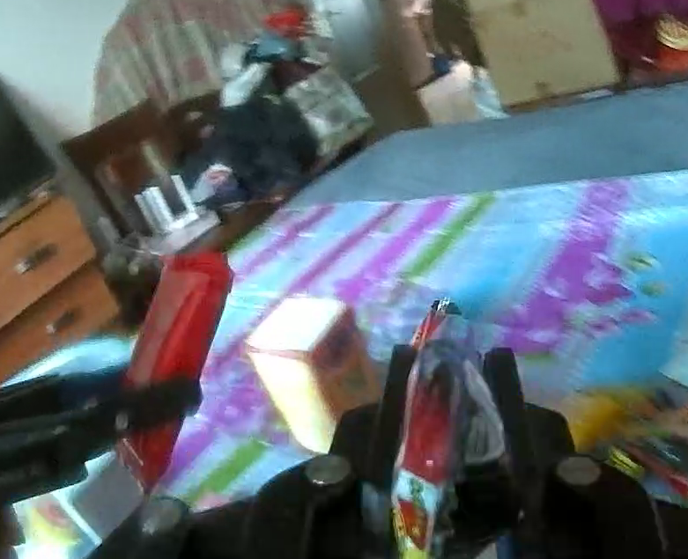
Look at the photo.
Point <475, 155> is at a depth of 110.3 cm.
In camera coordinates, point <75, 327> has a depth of 136.4 cm.
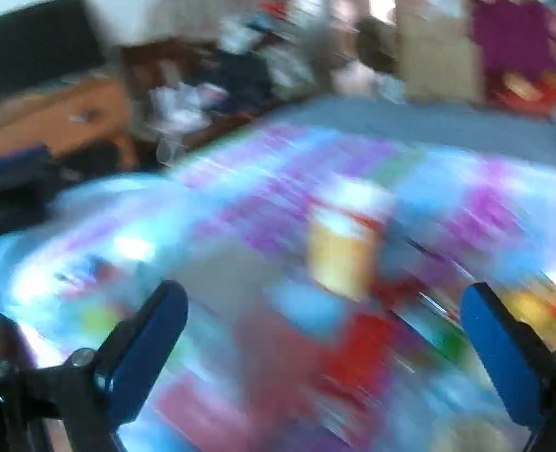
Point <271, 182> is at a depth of 75.2 cm.
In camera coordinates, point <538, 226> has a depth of 47.5 cm.
